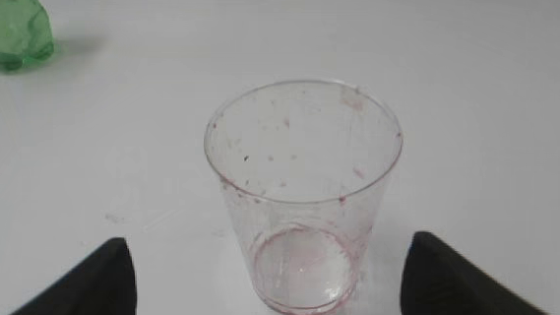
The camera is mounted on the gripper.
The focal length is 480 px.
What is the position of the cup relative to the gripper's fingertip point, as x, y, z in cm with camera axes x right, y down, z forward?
1.4, -3.6, 10.9
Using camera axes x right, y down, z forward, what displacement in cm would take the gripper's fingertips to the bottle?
-19.4, -13.5, 23.5
